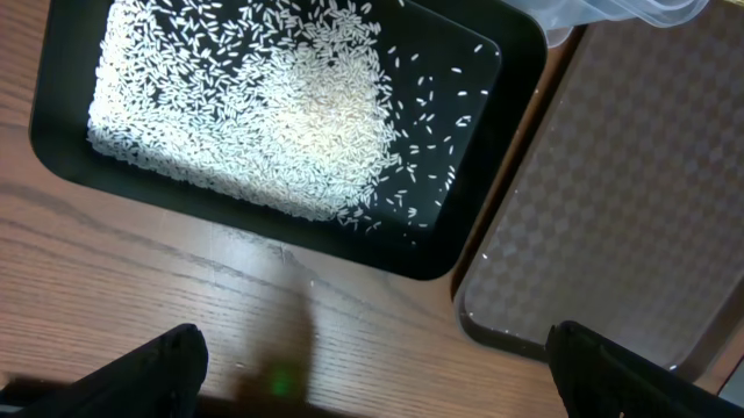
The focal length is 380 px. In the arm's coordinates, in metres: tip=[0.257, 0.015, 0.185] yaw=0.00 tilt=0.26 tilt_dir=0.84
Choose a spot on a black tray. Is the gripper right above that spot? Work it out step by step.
Black tray: pixel (384, 250)
Spot straight below the gripper: (327, 187)
Gap right in the picture ~ 0.044 m
Gap up in the picture ~ -0.051 m
Picture right, in the arm's axes = (cos(yaw), sin(yaw)) = (cos(0.00), sin(0.00)) = (1.000, 0.000)
Picture up, in the arm's axes = (-sin(yaw), cos(yaw)) = (0.000, 1.000)
Move = gap right * picture right + gap up * picture up = 0.044 * (1.000, 0.000) + (-0.051) * (0.000, 1.000) = (0.044, -0.051) m
Goal = tip + move = (0.257, 0.015) + (0.044, -0.051) = (0.301, -0.036) m
Distance to move = sqrt(0.044**2 + (-0.051)**2) = 0.067 m
Lined up (within 0.02 m)? 0.067 >= 0.02, so no
